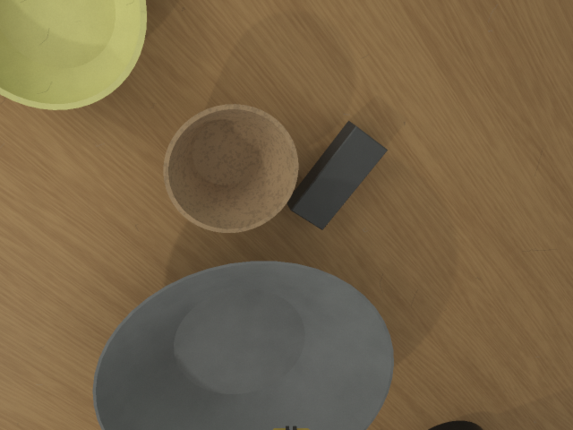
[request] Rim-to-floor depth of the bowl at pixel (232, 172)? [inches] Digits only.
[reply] 1.5
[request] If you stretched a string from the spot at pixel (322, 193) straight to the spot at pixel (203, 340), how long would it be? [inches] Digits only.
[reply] 6.0
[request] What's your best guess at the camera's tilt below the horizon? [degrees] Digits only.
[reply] 62
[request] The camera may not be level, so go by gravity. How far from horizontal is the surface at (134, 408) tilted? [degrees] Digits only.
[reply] 44
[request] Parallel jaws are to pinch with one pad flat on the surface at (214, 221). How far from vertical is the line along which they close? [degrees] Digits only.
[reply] 71
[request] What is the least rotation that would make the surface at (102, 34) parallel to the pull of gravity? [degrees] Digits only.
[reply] 90
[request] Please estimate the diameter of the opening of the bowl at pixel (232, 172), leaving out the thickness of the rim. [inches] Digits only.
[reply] 2.9
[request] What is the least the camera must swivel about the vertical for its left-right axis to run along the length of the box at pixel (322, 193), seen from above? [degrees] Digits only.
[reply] 52
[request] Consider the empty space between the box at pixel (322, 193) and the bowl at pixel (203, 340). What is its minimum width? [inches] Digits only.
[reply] 1.4
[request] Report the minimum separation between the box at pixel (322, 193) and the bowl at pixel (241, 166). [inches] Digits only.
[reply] 1.0
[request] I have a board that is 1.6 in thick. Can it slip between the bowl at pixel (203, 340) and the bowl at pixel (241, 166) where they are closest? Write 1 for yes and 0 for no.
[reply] 0
